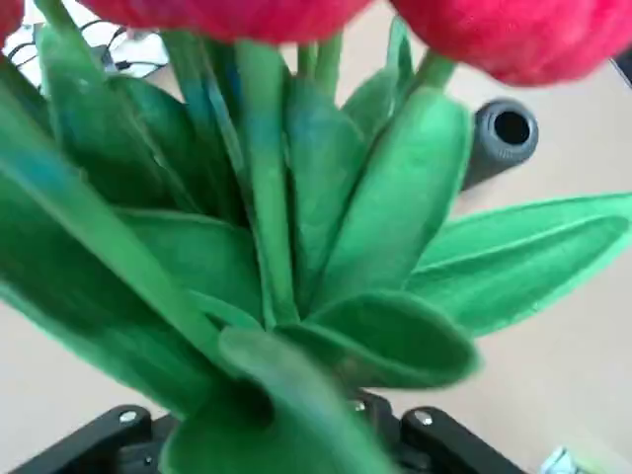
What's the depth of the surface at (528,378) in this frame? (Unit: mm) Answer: 662 millimetres
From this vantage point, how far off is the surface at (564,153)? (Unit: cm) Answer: 73.7 centimetres
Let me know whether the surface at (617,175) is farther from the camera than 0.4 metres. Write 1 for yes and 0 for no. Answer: 1
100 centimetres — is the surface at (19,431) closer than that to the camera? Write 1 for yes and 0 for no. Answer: 1
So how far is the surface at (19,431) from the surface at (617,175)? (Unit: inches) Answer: 43.3 inches
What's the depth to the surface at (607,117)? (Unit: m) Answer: 0.765 metres
